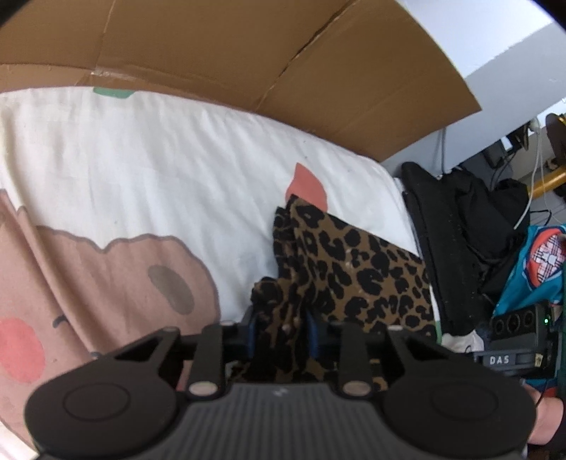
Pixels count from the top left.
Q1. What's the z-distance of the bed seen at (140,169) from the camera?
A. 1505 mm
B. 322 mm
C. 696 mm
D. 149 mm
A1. D

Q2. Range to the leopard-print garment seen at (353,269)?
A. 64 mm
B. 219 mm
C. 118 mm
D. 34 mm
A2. B

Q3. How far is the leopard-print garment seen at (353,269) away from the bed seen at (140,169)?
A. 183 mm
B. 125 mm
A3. A

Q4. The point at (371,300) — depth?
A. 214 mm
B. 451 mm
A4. A

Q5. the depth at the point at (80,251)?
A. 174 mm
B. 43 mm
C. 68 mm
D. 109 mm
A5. D

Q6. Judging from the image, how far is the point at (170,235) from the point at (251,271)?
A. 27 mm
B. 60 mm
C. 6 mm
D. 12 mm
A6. B

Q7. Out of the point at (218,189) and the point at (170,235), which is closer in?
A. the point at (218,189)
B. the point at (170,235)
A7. B

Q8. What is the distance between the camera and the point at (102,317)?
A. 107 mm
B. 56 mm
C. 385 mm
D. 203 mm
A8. A

